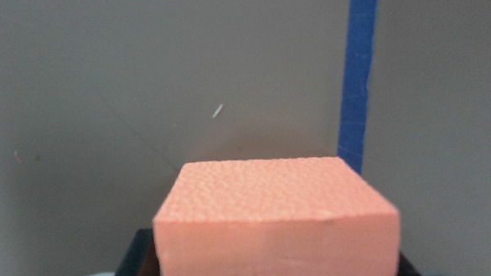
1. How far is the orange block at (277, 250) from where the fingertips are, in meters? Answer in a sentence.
From the fingertips, the distance to the orange block at (277, 250) comes to 0.067 m.
